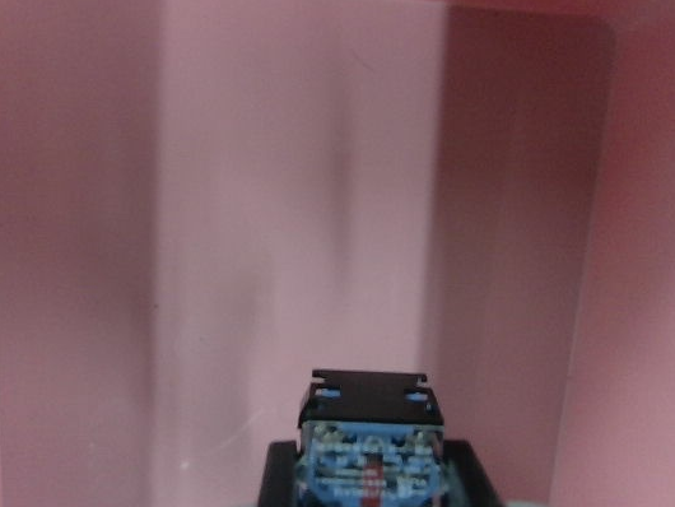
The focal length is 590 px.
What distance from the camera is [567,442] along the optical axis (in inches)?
9.16

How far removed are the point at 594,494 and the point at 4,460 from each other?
8.59 inches

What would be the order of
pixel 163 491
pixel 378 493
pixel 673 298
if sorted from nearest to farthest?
pixel 378 493 < pixel 673 298 < pixel 163 491

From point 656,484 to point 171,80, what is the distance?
0.20m

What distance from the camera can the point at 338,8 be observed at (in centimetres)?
20.3

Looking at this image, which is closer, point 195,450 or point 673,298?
point 673,298

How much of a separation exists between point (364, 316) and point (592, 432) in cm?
9.4

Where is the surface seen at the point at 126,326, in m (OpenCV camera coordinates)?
(-0.077, 0.027, 0.213)

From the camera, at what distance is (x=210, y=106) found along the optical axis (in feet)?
0.67

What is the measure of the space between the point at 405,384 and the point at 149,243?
10.7 cm

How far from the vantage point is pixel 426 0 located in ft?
0.67

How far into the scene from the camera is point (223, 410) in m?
0.22

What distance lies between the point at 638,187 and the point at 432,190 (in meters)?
0.07

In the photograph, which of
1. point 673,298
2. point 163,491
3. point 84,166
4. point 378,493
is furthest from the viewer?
point 163,491

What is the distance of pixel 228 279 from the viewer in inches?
8.42

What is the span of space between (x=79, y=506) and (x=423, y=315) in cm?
15.0

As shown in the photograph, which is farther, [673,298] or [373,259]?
[373,259]

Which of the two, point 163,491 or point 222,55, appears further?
point 163,491

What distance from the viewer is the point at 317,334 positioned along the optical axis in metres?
0.22

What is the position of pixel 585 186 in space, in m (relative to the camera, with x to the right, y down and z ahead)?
(0.091, -0.025, 0.220)

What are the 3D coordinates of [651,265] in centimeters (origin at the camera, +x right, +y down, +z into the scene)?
(10.1, 0.4, 19.2)

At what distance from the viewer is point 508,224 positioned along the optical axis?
22.0 centimetres

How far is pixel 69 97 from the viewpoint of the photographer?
19.9 centimetres
